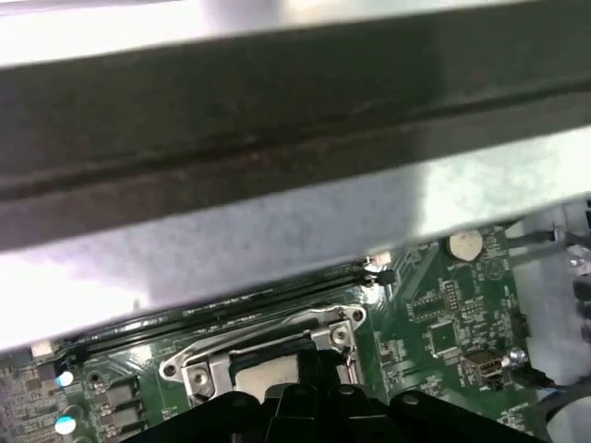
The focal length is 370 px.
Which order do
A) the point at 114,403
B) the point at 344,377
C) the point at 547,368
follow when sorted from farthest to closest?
the point at 547,368 > the point at 344,377 > the point at 114,403

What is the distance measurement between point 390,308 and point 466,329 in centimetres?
4.8

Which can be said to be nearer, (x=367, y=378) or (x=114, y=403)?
(x=114, y=403)

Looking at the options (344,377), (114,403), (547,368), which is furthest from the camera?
(547,368)

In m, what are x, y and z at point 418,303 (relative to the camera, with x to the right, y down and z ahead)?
(0.067, 0.041, 0.194)

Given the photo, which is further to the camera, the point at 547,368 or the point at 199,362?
the point at 547,368

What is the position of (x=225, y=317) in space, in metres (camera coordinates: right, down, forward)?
(-0.032, 0.043, 0.174)

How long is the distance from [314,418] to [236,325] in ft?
0.288

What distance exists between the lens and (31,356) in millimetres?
158

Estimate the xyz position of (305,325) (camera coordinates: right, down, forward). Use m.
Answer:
(0.006, 0.049, 0.180)

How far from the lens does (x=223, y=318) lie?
173mm

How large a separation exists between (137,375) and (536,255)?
23.7 centimetres

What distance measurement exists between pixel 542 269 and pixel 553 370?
2.51 inches

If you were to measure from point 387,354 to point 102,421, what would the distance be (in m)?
0.139

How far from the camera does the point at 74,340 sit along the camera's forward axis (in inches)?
6.11

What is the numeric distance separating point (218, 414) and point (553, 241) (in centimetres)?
22.8

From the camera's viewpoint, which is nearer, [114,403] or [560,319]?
[114,403]

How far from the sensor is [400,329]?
19.2 cm

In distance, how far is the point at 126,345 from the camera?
165 millimetres

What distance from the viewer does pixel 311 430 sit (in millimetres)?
87

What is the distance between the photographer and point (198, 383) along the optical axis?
0.166 metres

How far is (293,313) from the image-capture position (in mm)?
179

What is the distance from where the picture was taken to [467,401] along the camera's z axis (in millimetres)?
201
